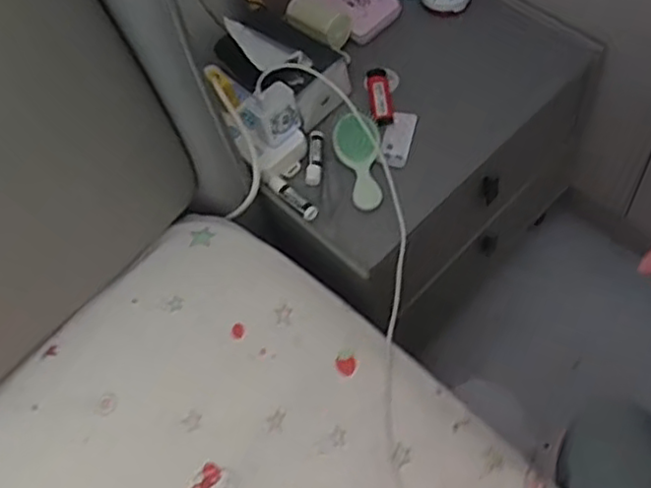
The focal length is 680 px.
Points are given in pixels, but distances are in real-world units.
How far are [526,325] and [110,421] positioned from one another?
746 mm

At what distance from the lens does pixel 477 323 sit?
46.42 inches

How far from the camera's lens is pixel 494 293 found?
1139 millimetres

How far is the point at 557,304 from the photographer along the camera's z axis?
3.656 feet

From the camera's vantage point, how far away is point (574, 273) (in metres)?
1.08

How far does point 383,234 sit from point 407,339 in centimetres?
52.3

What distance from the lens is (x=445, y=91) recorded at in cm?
85.6

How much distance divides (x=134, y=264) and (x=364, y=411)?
277 millimetres

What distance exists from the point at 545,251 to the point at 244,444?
0.65 meters

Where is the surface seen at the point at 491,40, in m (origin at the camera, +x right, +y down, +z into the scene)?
(0.215, -0.263, 0.854)

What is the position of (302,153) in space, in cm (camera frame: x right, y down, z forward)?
(-2.6, -10.4, 78.8)

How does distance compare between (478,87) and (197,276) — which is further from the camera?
(478,87)

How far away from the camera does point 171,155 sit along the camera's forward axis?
0.66 meters

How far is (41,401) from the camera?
65.0 cm

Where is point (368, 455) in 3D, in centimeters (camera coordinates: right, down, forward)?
(3.8, 17.9, 59.0)

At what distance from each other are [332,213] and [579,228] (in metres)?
0.50

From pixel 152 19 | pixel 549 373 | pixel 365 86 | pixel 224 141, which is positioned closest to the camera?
pixel 152 19

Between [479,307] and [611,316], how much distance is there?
21.5cm

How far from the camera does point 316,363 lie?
2.064ft

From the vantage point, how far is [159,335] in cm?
66.5

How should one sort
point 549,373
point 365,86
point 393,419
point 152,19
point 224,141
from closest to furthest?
point 152,19 → point 393,419 → point 224,141 → point 365,86 → point 549,373

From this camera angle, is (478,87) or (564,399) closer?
(478,87)

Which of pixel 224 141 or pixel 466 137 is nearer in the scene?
pixel 224 141
